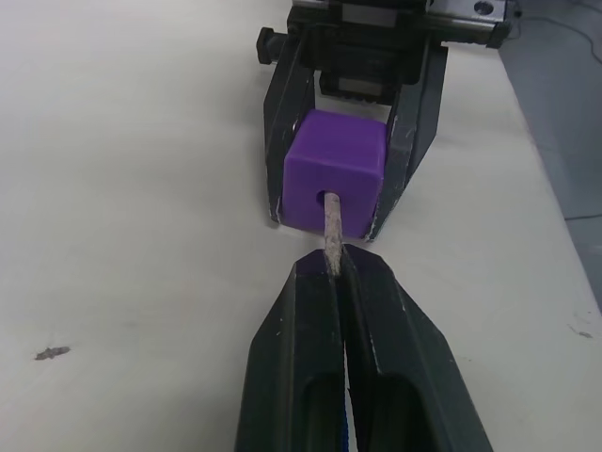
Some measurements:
> The purple block at (x=335, y=182) and point (x=454, y=25): distance (inches)?
2.7 inches.
> Point (x=352, y=128) and point (x=19, y=405): distance (inches)?
4.9 inches.
> Point (x=468, y=33) and point (x=382, y=56): distance (inches)?
1.2 inches.
> Point (x=122, y=320) and point (x=290, y=254): distance (inches)?
2.1 inches.
> Does the gap between the lens and the purple block at (x=335, y=182) exceed 6 inches? Write 1 for yes and 0 for no.
0
> I want to know how far point (x=454, y=25) is from the camera. (Unit: inches)
4.9 inches.
> How far is point (x=468, y=33) from me, looking through this camera (inches)?
5.1 inches.
> How far into the scene is point (x=382, y=56), counting from the camera (inches)?
5.2 inches.
